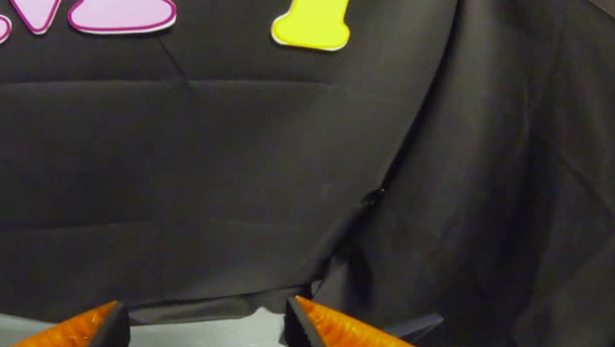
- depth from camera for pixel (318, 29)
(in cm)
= 49.9
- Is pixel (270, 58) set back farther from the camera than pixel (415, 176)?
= no
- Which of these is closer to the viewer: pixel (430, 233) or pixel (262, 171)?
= pixel (262, 171)
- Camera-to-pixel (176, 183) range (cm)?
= 56.0
